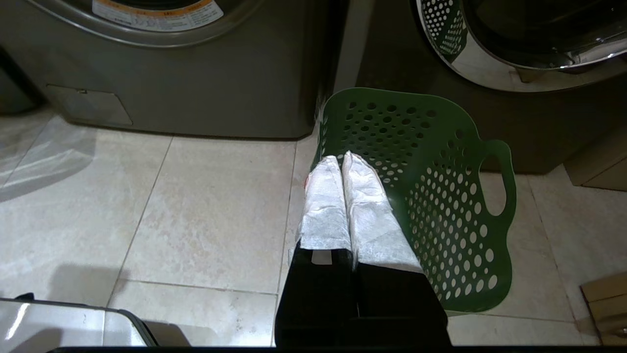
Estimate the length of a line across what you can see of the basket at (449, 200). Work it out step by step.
True size ≈ 38.1 cm
Edges: (345, 89), (511, 265)
Size in pixels = √((511 - 345)² + (265 - 89)²) = 242 px
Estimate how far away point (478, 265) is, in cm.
51.2
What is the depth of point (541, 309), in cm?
70.1
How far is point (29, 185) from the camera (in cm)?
73.3
